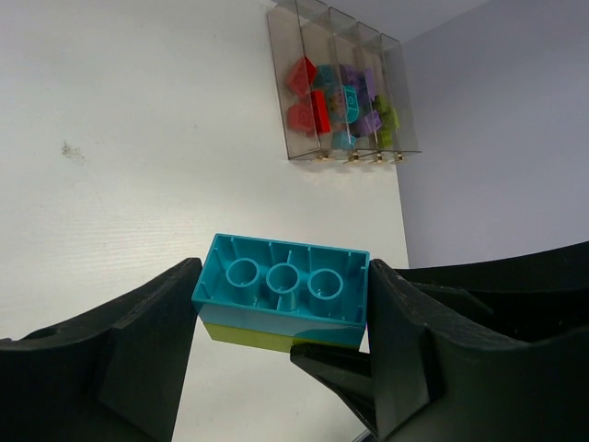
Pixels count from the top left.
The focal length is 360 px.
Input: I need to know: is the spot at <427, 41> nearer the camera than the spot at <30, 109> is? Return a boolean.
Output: false
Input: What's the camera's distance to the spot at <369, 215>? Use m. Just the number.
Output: 0.669
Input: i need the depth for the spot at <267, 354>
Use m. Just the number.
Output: 0.463
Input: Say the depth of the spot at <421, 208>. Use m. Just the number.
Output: 0.787
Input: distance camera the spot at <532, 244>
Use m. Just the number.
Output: 0.651
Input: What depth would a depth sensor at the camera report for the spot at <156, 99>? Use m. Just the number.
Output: 0.388
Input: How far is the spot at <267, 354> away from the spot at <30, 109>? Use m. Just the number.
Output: 0.365
